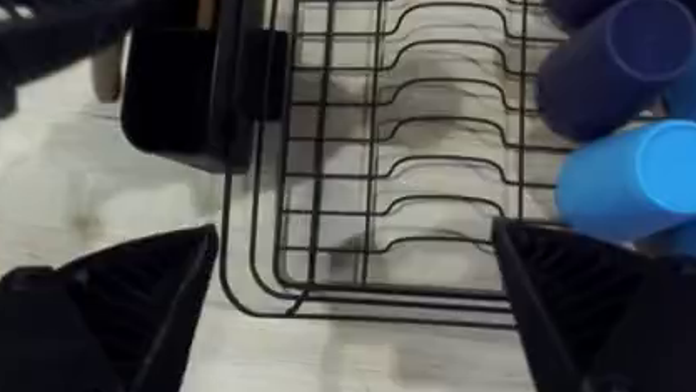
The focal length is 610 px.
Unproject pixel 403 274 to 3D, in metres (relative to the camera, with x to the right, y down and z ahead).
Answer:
(0.041, 0.058, 0.452)

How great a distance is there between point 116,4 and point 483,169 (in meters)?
0.327

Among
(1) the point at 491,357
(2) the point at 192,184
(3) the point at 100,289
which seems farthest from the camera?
(2) the point at 192,184

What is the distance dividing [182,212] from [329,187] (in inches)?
4.49

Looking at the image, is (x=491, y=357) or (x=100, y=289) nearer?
(x=100, y=289)

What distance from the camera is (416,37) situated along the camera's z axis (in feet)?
1.554

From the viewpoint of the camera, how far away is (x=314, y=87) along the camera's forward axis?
474 mm

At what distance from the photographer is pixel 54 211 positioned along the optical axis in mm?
473

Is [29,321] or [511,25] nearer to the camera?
[29,321]

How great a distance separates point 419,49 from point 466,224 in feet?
0.461

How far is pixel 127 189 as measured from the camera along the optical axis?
1.547 ft

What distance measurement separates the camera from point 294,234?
458 millimetres

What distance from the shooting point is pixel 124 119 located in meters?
0.343

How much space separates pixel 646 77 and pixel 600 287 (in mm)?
230

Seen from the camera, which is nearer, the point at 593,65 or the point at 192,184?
the point at 593,65

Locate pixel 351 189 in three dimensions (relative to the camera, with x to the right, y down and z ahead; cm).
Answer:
(0.2, -0.5, 46.1)

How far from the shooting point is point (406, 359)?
1.455ft

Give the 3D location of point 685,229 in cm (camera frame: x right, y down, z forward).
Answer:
(22.3, 2.2, 40.5)

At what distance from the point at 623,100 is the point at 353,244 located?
8.16 inches

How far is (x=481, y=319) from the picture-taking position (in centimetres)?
44.4

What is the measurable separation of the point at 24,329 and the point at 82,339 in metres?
0.014

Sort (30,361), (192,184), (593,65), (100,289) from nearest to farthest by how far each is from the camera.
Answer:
1. (30,361)
2. (100,289)
3. (593,65)
4. (192,184)

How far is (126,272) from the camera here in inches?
6.09
